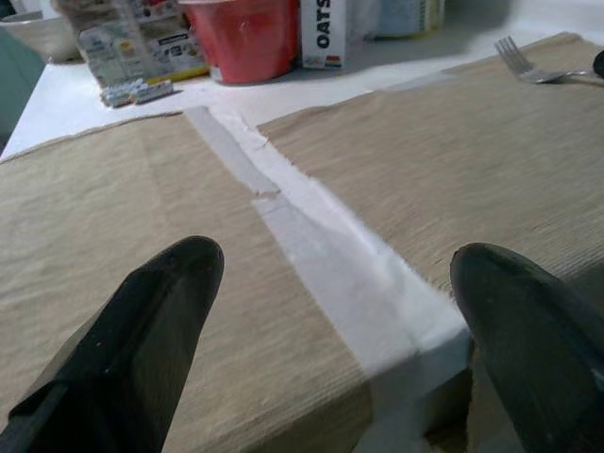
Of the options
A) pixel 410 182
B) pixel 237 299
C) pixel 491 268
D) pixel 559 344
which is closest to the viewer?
pixel 559 344

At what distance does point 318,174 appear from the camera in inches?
9.54

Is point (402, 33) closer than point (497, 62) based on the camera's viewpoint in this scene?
No

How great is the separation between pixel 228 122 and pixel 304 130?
77mm

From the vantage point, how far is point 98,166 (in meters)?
0.29

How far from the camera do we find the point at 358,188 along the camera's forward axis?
0.22 m

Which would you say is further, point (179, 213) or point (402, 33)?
point (402, 33)

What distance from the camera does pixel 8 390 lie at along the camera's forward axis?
146 mm

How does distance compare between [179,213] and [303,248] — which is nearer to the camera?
[303,248]

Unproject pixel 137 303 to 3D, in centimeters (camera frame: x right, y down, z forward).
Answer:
(-3.0, 1.3, 6.7)

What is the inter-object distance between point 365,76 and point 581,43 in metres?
0.21

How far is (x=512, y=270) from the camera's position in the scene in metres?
0.08

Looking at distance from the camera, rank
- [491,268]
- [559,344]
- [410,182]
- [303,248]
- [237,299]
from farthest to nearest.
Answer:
1. [410,182]
2. [303,248]
3. [237,299]
4. [491,268]
5. [559,344]

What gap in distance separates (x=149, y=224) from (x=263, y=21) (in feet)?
0.84

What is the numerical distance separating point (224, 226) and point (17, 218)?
148 mm

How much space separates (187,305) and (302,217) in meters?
0.13

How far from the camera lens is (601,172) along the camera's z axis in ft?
0.68

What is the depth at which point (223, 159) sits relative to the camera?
10.81 inches

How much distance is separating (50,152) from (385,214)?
11.74 inches

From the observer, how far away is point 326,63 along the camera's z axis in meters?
0.41

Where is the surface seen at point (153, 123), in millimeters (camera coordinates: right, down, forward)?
(-140, -97, 349)

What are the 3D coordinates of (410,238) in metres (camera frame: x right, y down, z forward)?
(0.051, 0.005, 0.184)

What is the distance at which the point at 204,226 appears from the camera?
0.702 ft
